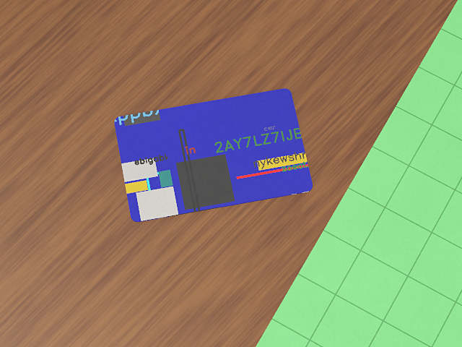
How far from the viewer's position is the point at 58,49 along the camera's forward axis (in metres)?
0.622

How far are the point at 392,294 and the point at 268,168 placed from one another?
83 millimetres

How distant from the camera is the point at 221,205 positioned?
1.941 ft

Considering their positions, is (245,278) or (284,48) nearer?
(245,278)

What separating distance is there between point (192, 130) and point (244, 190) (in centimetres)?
3.9

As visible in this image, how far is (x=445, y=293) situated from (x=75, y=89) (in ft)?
0.654

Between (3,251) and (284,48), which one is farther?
(284,48)

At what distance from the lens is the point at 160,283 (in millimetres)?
578

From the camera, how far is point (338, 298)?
0.576m

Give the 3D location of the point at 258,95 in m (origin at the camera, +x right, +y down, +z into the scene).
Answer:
(0.013, -0.038, 0.613)

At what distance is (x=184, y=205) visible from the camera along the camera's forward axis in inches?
23.28

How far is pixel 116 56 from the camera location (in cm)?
62.1

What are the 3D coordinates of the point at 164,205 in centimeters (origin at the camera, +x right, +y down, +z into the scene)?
(-3.1, 1.5, 59.1)

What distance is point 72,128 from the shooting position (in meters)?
0.606

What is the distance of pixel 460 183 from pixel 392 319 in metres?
0.074

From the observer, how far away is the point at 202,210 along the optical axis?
591 millimetres

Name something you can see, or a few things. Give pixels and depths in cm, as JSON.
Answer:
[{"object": "card", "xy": [211, 155], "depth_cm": 60.1}]
